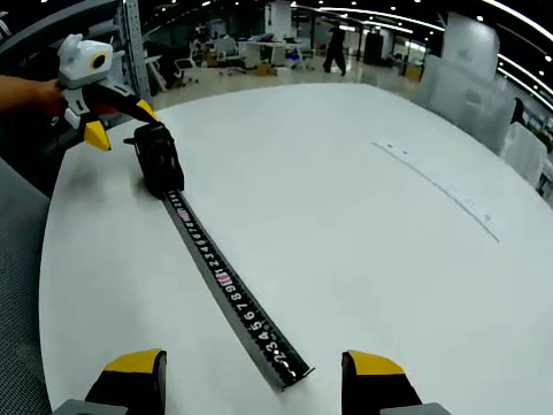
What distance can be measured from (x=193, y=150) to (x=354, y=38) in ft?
19.633

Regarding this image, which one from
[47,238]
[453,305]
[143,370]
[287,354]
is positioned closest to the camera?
[143,370]

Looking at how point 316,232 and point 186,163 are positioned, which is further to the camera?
point 186,163

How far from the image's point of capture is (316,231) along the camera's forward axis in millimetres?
252

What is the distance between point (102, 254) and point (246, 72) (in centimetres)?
472.2

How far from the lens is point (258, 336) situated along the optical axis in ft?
0.528

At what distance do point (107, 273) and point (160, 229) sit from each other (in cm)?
7.6

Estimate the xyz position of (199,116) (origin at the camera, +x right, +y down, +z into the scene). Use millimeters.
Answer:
(-168, -209, 504)

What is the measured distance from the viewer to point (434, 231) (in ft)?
0.861

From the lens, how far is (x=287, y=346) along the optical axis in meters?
0.154

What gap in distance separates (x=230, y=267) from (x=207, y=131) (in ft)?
0.993

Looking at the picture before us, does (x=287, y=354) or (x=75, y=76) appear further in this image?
(x=75, y=76)

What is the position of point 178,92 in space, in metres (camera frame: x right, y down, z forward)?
(-1.460, -1.829, 3.276)

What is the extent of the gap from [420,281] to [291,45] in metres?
4.885

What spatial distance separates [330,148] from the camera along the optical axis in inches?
15.09

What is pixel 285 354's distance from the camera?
14.9cm

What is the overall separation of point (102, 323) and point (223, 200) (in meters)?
0.187

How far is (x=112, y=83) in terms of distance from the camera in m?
0.283

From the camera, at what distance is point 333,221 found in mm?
264

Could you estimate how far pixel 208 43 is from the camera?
4.160 meters

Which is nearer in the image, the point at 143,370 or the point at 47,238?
the point at 143,370

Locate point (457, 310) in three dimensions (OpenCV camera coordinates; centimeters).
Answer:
(19.0, 9.8, 18.4)

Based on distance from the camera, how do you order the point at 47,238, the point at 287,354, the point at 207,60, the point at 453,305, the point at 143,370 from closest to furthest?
the point at 143,370 → the point at 287,354 → the point at 453,305 → the point at 47,238 → the point at 207,60
